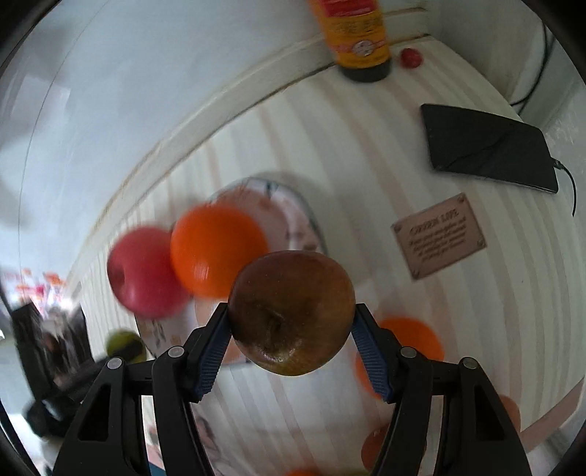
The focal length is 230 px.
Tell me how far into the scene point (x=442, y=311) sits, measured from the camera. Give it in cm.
Roughly 14.3 centimetres
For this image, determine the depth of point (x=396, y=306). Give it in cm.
Roughly 15.8 centimetres
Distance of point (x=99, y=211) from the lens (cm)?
Roughly 27.3 centimetres
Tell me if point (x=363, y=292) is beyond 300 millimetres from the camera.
No
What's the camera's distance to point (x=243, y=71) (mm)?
Roughly 180 millimetres
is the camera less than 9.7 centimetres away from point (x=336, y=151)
No
